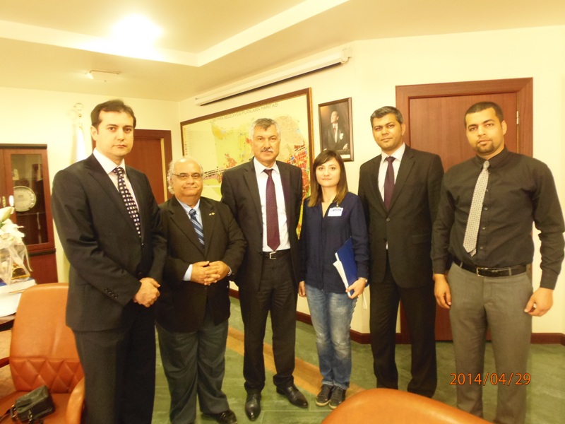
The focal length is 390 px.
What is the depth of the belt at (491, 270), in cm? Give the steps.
Opposite edges: (453, 262), (529, 269)
True size across the line of sight ~ 39.8 cm
Size in pixels = sqrt((529 - 453)**2 + (269 - 262)**2) = 76 px
Depth = focal length * true size / size in pixels = 390 * 39.8 / 76 = 204.2 cm
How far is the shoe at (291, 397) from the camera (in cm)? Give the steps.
Opposite edges: (278, 385), (307, 408)
True size across the line of sight ~ 23.6 cm
Size in pixels = sqrt((307 - 278)**2 + (408 - 385)**2) = 37 px
Depth = focal length * true size / size in pixels = 390 * 23.6 / 37 = 248.8 cm
